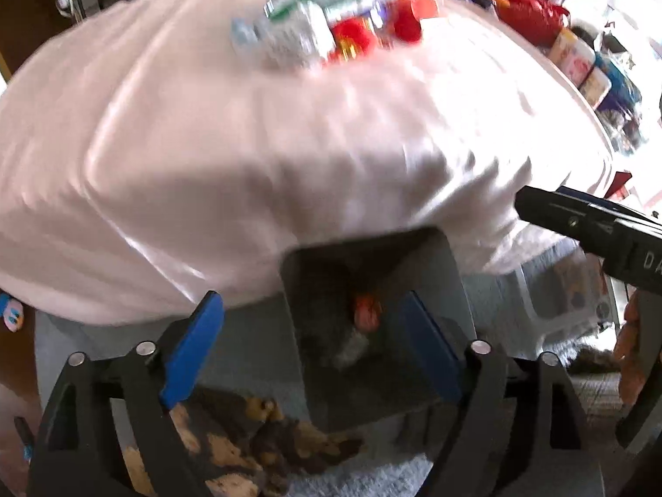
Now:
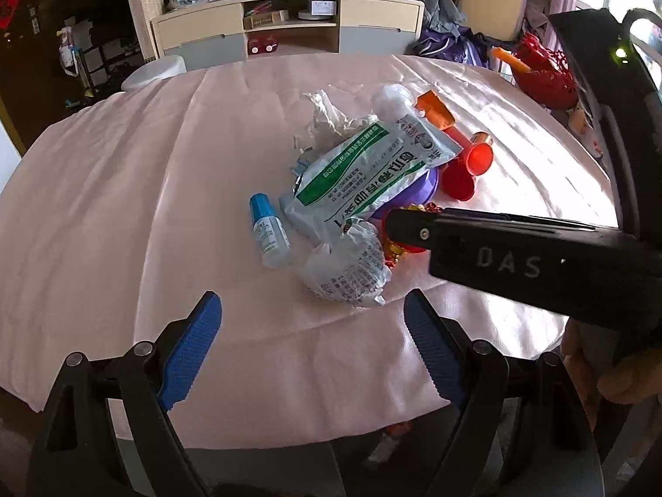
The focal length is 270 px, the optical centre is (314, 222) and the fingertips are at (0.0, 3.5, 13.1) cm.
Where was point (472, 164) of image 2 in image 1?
[416, 9]
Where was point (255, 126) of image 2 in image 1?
out of view
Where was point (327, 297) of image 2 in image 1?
[283, 62]
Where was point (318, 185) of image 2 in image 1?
[286, 7]
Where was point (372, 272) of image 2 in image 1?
[312, 24]
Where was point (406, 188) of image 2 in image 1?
[356, 13]
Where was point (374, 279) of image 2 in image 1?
[314, 31]
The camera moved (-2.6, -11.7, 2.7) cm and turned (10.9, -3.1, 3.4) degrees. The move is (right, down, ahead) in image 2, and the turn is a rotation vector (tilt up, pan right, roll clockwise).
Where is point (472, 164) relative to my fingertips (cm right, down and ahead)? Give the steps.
Match in image 1: (416, 9)
Lens distortion: too large to triangulate
Depth ~ 17.9 cm
Right of the camera ~ 12.1 cm
Down from the camera ~ -4.4 cm
Offset = (right, down, depth) - fingertips = (12.1, -4.4, 17.9) - (0.0, 3.5, 13.1) = (12.1, -7.9, 4.8) cm
Between the fingers? no
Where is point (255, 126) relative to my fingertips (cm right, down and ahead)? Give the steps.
Match in image 1: out of view, so can't triangulate
Depth ~ 26.4 cm
Right of the camera ~ -6.2 cm
Down from the camera ~ -10.0 cm
Offset = (right, down, depth) - fingertips = (-6.2, -10.0, 26.4) - (0.0, 3.5, 13.1) = (-6.2, -13.5, 13.3) cm
Between the fingers? no
